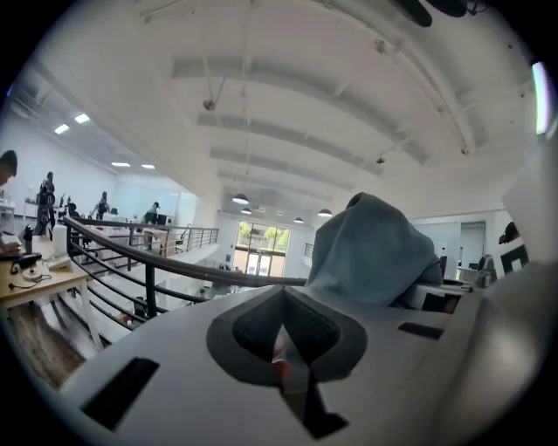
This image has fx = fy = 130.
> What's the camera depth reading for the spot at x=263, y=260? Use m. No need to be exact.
Roughly 7.1 meters.
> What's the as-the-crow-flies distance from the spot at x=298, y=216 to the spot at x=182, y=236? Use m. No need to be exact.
My estimate is 5.7 meters.
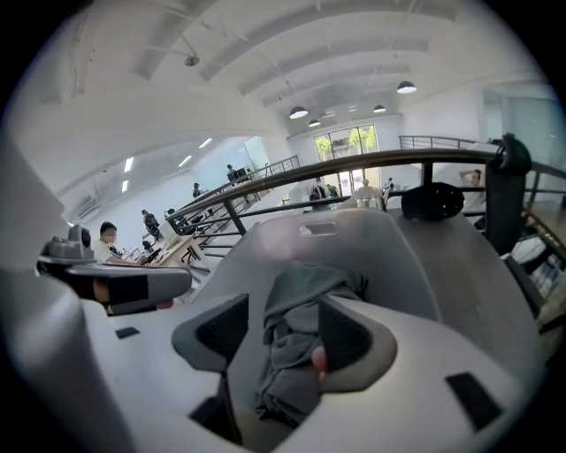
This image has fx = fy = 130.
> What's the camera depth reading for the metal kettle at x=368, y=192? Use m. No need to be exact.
Roughly 0.4 meters.
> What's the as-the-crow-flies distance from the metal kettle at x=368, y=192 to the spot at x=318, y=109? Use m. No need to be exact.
My estimate is 6.5 meters.
